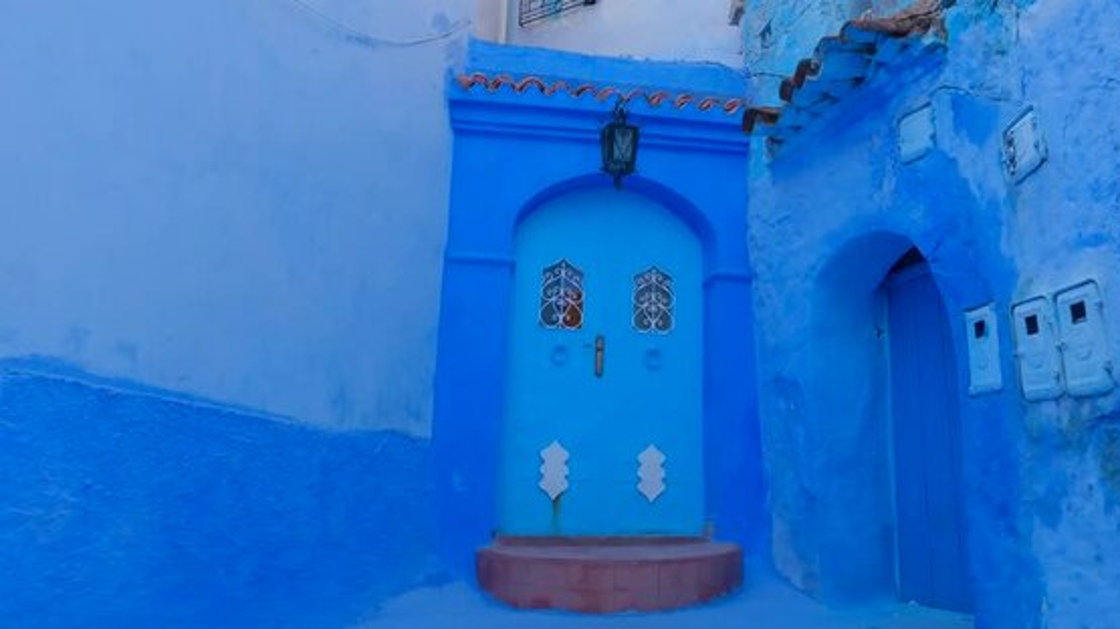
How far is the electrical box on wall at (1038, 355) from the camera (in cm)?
361.3
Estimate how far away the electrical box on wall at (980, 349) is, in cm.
403.9
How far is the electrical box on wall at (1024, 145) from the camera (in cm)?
376.2
